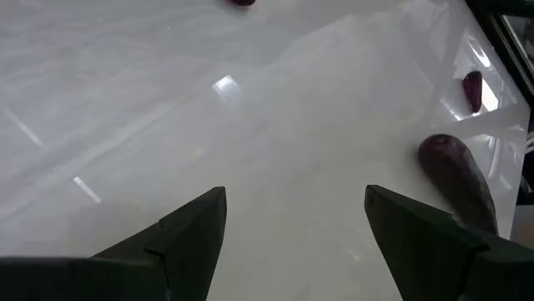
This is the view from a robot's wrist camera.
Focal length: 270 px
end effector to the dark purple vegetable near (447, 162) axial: 14.3 cm.
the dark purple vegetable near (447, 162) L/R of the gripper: Right.
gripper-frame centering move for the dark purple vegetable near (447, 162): Right by 16.0 cm / down by 4.1 cm.
